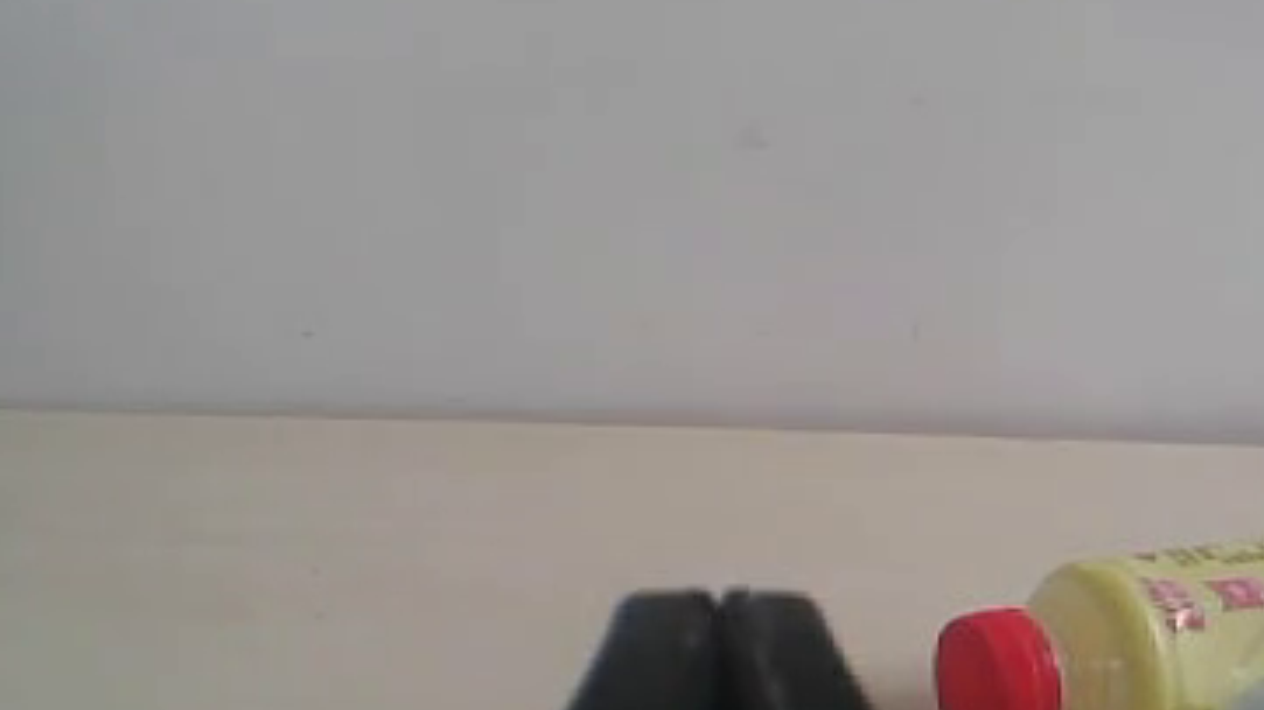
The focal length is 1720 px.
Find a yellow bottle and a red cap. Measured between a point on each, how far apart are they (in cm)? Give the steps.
Yellow bottle: at (1122, 655), depth ≈ 48.9 cm
Red cap: at (996, 680), depth ≈ 49.1 cm
Gap across the image ≈ 3.6 cm
Depth gap = 49.1 - 48.9 = 0.2 cm
Total distance = √(gap across the image² + depth gap²) = √(3.6² + 0.2²) = 3.6 cm
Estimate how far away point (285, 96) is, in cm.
66.0
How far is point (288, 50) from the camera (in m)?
0.654
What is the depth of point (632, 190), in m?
0.695
